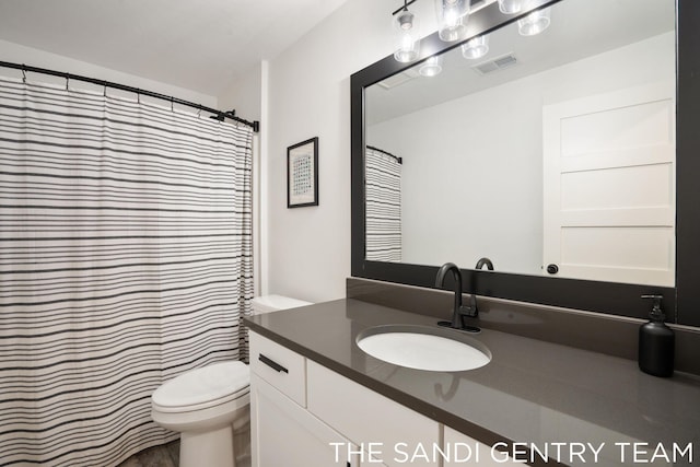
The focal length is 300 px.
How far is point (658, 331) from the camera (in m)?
0.698
